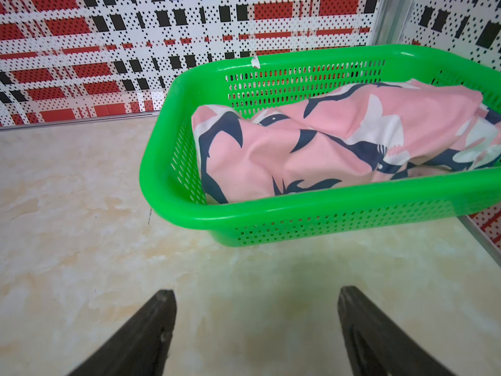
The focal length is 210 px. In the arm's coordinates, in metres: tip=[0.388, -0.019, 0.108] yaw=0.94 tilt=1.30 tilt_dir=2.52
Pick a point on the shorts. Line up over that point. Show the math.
Shorts: pixel (326, 143)
Where the gripper would land: (260, 359)
Offset right in the image ≈ 0.066 m
Offset up in the image ≈ 0.134 m
Image right, in the arm's axes = (cos(yaw), sin(yaw)) = (cos(0.94), sin(0.94)) = (0.590, 0.808)
Image up, in the arm's axes = (-sin(yaw), cos(yaw)) = (-0.808, 0.590)
Move = offset right × image right + offset up × image up = 0.066 × (0.590, 0.808) + 0.134 × (-0.808, 0.590) = (-0.069, 0.132) m
New position = tip + move = (0.388, -0.019) + (-0.069, 0.132) = (0.319, 0.113) m
Distance to move = √((-0.069)² + 0.132²) = 0.149 m
Lined up already (within 0.02 m)? 0.149 ≥ 0.02, so no
